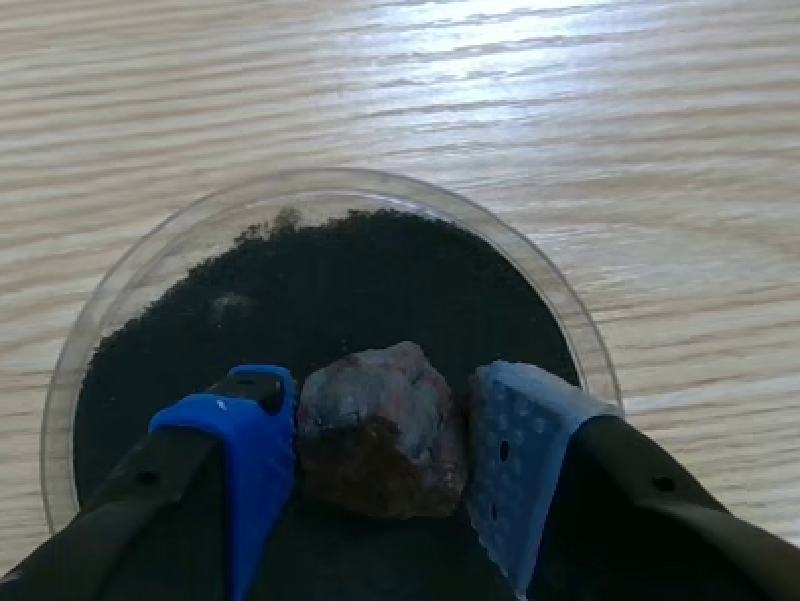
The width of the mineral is 3.0 cm.
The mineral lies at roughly 12.9 cm from the camera.
